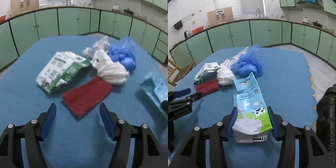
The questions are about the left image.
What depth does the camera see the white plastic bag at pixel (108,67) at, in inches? 6.1 inches
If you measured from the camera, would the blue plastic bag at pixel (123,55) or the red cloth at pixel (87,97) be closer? The red cloth
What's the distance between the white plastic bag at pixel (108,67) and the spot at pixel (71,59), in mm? 71 millimetres
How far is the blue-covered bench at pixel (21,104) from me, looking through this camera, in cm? 13.0 centimetres
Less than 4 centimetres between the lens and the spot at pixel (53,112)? No
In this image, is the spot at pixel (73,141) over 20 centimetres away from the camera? No
